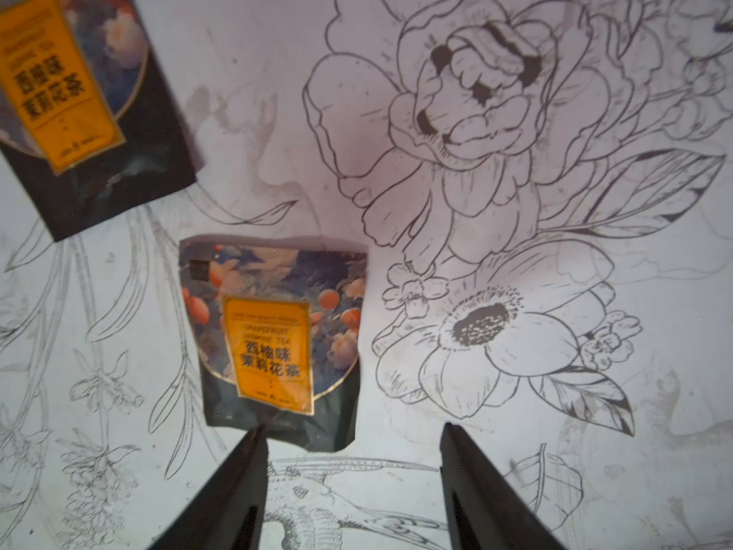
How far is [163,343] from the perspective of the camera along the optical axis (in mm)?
140

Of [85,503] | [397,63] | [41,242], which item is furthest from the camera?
[85,503]

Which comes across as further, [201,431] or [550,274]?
[201,431]

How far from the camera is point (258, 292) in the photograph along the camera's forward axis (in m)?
0.122

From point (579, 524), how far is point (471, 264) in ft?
0.451

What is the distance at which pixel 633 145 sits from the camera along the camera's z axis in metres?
0.106

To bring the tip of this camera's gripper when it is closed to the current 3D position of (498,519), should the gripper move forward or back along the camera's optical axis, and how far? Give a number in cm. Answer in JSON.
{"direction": "back", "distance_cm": 3.3}

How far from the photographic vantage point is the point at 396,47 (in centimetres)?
10.1

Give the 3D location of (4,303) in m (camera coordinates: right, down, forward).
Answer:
(-0.172, 0.013, 0.139)

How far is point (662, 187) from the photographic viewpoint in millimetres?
109

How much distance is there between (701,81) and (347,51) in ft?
0.366

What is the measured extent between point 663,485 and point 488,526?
0.139 meters

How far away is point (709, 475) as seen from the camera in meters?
0.143

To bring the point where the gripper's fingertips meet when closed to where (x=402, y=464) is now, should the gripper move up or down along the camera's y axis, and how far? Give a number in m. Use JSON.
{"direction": "down", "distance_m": 0.036}

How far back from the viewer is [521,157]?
0.356ft

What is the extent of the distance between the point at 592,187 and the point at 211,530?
0.141 meters

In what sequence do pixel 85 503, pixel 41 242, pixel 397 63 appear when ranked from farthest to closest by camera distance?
pixel 85 503 → pixel 41 242 → pixel 397 63

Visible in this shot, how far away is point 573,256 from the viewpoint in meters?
0.118

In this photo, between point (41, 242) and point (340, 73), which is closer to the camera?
point (340, 73)

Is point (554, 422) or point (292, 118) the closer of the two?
point (292, 118)

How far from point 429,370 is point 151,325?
12.6 cm

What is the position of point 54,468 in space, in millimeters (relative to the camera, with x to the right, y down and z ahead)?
(-178, 102, 170)

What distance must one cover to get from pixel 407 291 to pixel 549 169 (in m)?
0.064

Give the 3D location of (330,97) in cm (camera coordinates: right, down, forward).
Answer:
(-1.3, -5.7, 10.6)

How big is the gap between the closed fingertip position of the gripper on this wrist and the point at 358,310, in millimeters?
47

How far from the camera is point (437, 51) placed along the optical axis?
0.100m

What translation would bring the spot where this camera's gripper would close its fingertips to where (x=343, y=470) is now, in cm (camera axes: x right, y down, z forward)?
(-0.8, 4.2, 6.0)
